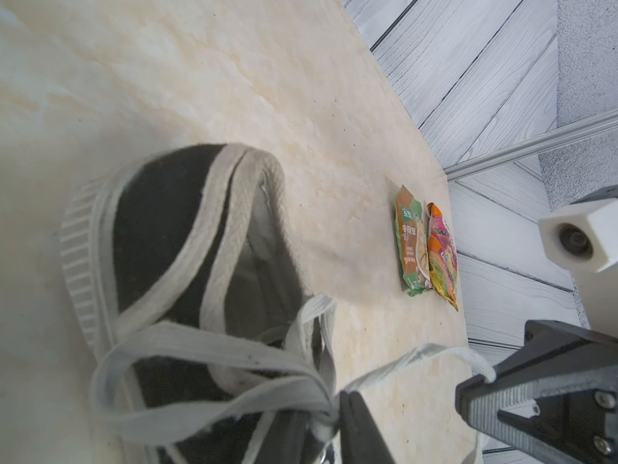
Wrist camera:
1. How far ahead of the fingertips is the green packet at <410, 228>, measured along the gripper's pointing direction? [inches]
12.2 inches
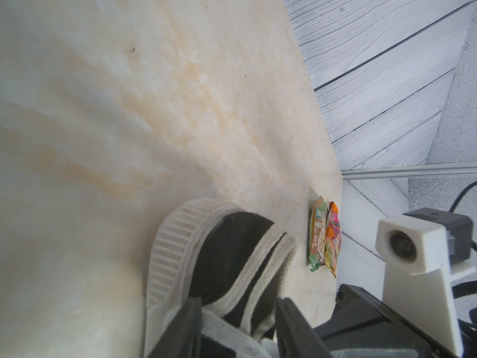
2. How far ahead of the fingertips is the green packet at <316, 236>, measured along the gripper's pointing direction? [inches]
11.0 inches
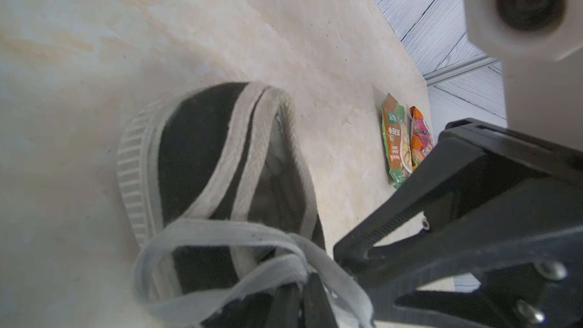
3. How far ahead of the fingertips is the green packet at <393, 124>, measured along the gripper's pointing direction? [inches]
11.9 inches
